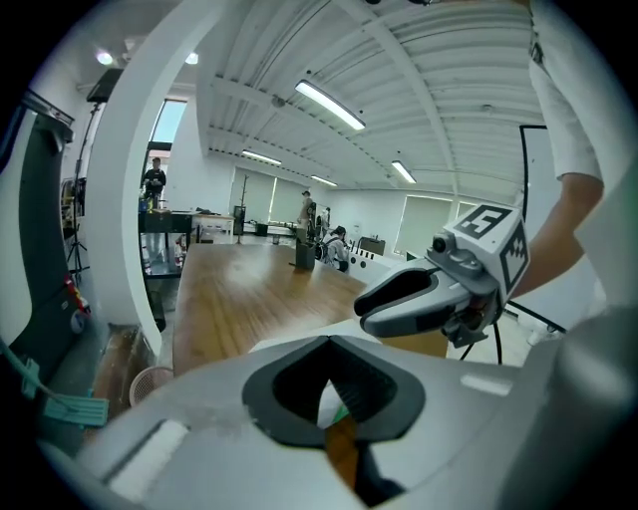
Measured in 3D, the distance from point (440, 159) to point (288, 293) is 13 feet.
The depth of point (335, 133) is 8 feet.
Of point (440, 159) and point (288, 293), the one sitting further away is point (440, 159).
